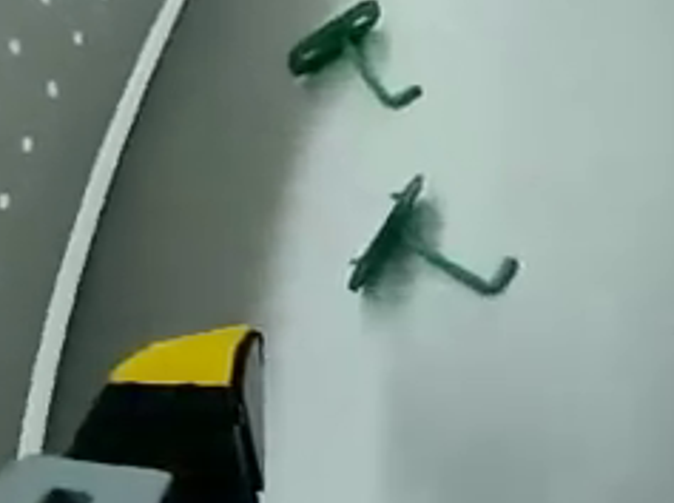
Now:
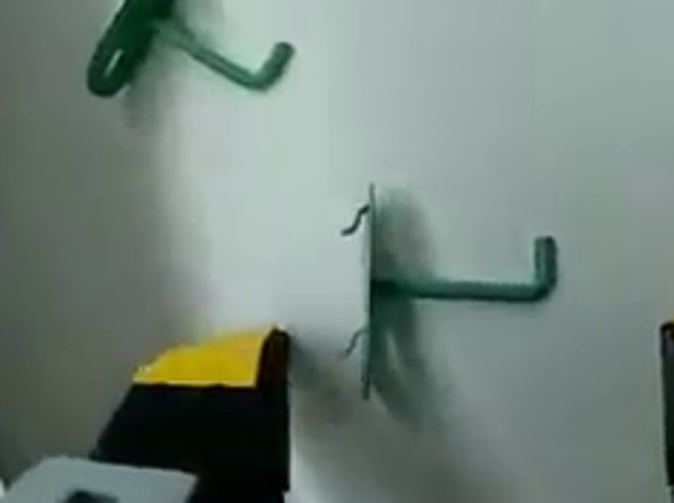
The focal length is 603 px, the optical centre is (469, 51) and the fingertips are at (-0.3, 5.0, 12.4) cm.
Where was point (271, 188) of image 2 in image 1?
[368, 164]
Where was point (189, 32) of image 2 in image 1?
[364, 58]
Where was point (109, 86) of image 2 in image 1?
[301, 69]
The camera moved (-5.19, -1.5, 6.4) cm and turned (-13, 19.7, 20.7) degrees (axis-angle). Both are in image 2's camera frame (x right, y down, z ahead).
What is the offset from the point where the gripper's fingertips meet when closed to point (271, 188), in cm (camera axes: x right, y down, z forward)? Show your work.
Same point in image 1: (368, 164)
Lens distortion: too large to triangulate
Depth ~ 13.5 cm
Right of the camera ~ -4.7 cm
Down from the camera ~ 3.3 cm
Offset = (right, down, depth) - fingertips = (-4.7, 3.3, 13.5) - (-0.3, 5.0, 12.4) = (-4.4, -1.7, 1.1) cm
Between the fingers? maybe
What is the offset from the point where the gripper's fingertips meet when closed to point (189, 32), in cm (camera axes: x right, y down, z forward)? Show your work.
Same point in image 1: (364, 58)
Lens distortion: too large to triangulate
Depth ~ 15.2 cm
Right of the camera ~ -7.6 cm
Down from the camera ~ -0.5 cm
Offset = (right, down, depth) - fingertips = (-7.6, -0.5, 15.2) - (-0.3, 5.0, 12.4) = (-7.3, -5.5, 2.8) cm
Between the fingers? no
